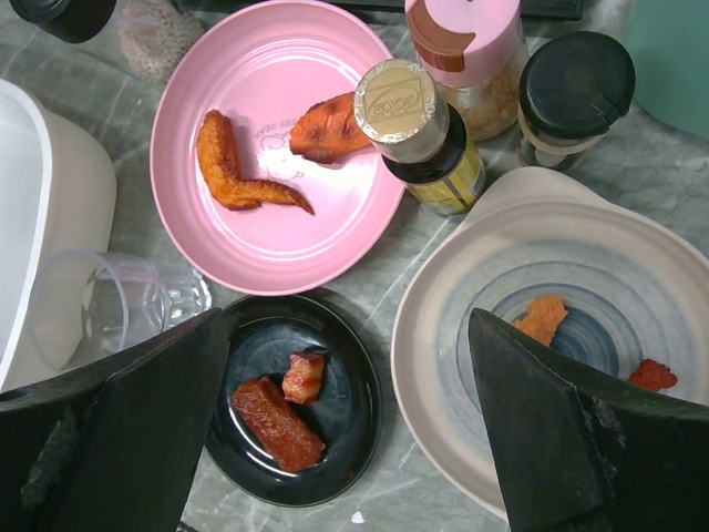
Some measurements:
jaw tip to the pink plate at pixel <281, 55> distance ... 23.9 cm
fingertip plane to the black-lidded jar at pixel <577, 83> ... 7.7 cm
fingertip-to-black-lidded jar at pixel <577, 83> lateral offset ... right 8.6 cm
side shift to align with the black plate at pixel <269, 327> ... left 6.2 cm
distance from fingertips to the pink-lidded shaker ... 12.1 cm
end effector to the black plate at pixel <269, 327> axial ... 8.3 cm
jaw tip to the gold-capped sauce bottle at pixel <419, 135> distance ... 6.5 cm
